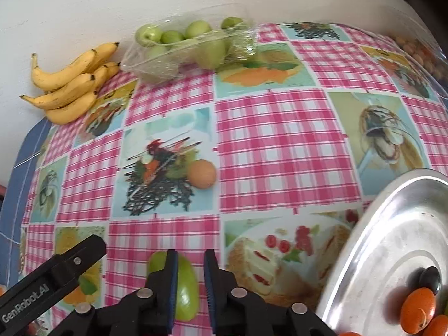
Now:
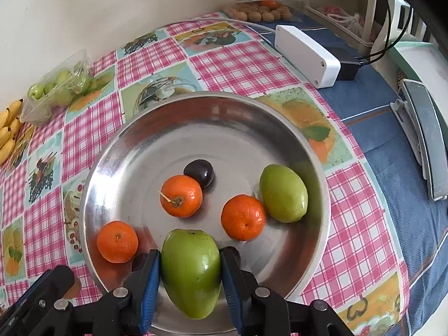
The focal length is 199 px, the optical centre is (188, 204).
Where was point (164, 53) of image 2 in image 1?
[366, 67]
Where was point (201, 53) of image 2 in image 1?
[409, 96]
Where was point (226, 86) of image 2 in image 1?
[440, 163]
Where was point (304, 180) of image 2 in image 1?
out of view
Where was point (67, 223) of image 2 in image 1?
hidden
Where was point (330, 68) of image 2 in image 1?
out of view
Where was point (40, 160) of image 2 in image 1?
[157, 142]
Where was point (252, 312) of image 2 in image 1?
on the gripper
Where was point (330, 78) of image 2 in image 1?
out of view
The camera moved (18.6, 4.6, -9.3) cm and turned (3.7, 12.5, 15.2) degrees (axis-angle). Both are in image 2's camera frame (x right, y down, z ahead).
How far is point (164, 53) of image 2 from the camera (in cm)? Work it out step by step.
Same point in image 1: (366, 67)
Lens distortion: too large to triangulate
Depth ~ 27.4 cm
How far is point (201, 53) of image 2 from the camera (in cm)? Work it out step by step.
Same point in image 1: (409, 96)
Lens distortion: too large to triangulate
Depth ~ 25.0 cm
